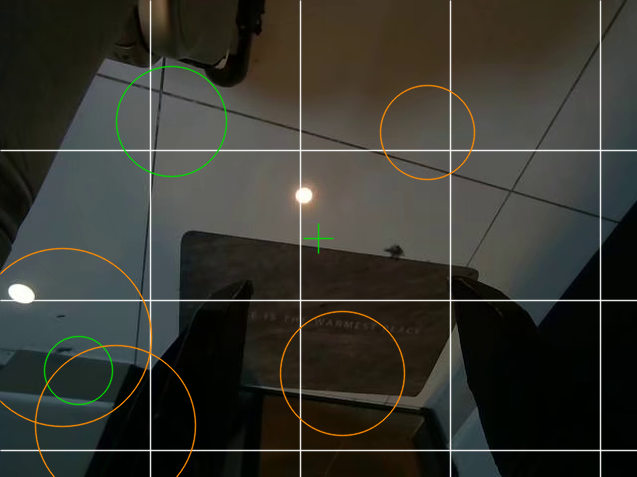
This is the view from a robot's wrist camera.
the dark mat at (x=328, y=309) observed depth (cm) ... 80
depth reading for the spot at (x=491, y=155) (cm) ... 66
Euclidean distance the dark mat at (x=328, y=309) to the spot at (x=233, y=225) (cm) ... 26
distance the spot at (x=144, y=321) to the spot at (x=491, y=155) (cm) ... 72
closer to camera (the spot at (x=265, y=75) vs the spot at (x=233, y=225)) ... spot at (x=265, y=75)
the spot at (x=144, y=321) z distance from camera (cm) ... 80
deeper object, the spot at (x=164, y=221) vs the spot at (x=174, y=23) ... spot at (x=164, y=221)
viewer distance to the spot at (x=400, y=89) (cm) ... 60
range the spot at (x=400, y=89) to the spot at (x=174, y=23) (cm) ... 41
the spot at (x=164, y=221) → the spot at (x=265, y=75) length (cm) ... 30
